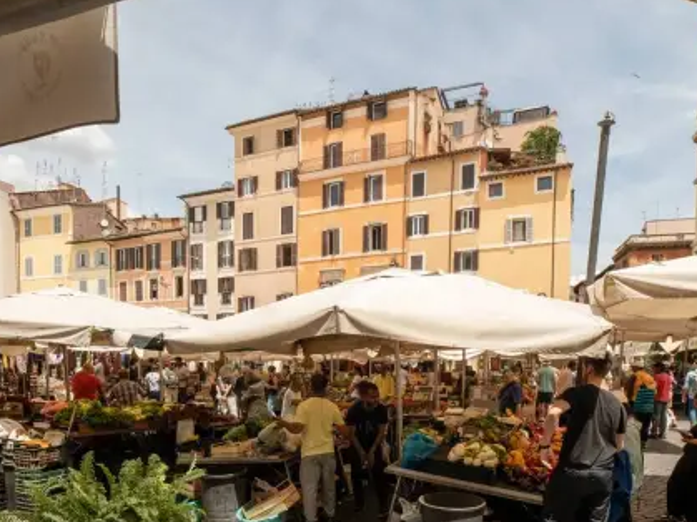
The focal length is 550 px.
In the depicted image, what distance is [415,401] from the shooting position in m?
12.7

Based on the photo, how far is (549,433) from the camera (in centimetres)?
507

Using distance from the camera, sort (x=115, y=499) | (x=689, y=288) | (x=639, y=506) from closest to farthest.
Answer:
1. (x=115, y=499)
2. (x=689, y=288)
3. (x=639, y=506)

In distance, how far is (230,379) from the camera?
1754cm

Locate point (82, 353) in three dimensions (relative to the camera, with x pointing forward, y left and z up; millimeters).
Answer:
(28253, 13862, -4812)

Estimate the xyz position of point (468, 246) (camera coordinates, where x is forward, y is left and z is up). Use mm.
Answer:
(34646, -7418, 850)

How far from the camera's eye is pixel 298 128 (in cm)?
3899

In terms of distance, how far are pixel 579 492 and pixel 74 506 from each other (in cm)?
398

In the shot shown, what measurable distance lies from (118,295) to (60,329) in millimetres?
39738

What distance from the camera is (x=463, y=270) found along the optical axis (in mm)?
33729

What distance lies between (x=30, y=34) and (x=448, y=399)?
50.5 ft

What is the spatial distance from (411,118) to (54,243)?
31.9 m

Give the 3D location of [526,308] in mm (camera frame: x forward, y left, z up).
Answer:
(5557, -1774, -478)

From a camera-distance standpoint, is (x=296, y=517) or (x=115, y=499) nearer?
(x=115, y=499)

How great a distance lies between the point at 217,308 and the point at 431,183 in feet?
58.4

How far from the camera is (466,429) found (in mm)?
6889

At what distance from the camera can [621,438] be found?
484cm

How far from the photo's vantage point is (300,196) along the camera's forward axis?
3858 cm

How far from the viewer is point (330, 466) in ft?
20.7

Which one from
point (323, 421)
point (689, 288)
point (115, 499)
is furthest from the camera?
point (323, 421)

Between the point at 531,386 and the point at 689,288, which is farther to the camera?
the point at 531,386

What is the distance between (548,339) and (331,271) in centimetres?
3243
